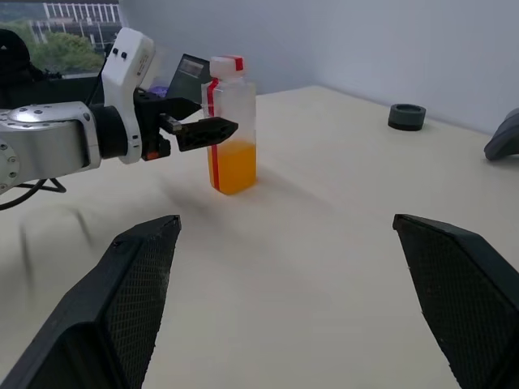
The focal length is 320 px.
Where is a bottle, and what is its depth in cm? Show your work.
Pixel: (235, 167)
Opposite edges: (228, 56), (230, 194)
Size in pixels = sqrt((230 - 228)**2 + (194 - 56)**2) = 138 px
True size ~ 15.7 cm
Distance = focal length * true size / size in pixels = 320 * 15.7 / 138 = 36.4 cm
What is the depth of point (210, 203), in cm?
38.2
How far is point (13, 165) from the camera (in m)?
0.243
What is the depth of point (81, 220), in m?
0.350
